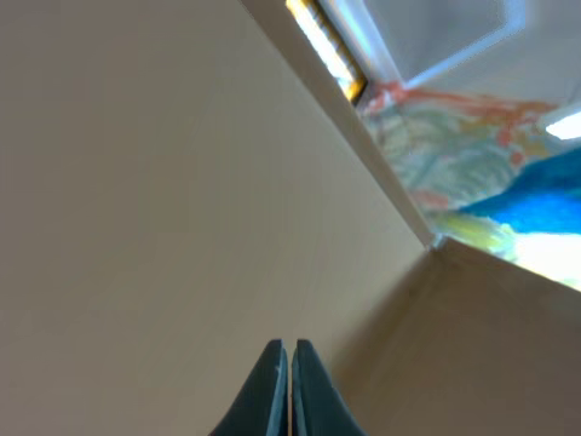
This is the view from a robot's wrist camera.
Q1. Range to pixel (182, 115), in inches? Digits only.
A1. 13.6

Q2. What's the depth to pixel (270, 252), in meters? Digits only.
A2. 0.445

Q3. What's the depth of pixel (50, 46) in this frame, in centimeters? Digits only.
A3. 27.4

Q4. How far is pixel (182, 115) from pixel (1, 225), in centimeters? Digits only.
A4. 16.0

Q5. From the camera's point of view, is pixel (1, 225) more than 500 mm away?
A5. nope

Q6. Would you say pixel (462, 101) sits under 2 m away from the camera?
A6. yep

